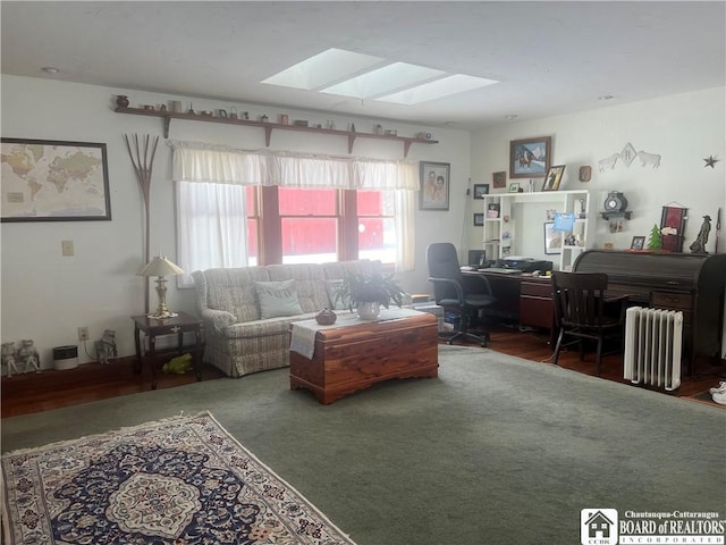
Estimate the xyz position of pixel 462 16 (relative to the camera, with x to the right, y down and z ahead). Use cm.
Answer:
(56, -144, 296)

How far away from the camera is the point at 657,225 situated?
16.5 feet

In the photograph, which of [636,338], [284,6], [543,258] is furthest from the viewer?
[543,258]

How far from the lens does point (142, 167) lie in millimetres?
4676

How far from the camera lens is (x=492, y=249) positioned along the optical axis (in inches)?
263

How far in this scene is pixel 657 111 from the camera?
5027mm

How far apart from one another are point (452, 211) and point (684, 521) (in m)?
4.97

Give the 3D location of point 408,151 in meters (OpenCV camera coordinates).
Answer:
(0.56, -1.46, 6.40)

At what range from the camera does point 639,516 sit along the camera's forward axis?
2.35 meters

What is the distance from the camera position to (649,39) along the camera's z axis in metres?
3.34

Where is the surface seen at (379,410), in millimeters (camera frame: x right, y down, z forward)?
(113, 949, 3635)

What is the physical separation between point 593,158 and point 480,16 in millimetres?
3189

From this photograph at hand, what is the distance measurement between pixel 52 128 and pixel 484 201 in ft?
15.3

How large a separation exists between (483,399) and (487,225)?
10.6 ft

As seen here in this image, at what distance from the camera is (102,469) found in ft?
9.18

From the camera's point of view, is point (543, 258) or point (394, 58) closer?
point (394, 58)

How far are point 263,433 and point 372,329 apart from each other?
111cm

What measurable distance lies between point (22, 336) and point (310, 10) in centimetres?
343

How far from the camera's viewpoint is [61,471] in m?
2.77

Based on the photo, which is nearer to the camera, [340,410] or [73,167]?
[340,410]

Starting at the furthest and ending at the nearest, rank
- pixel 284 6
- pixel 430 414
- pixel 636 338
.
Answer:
pixel 636 338 → pixel 430 414 → pixel 284 6

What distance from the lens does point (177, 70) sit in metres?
4.05
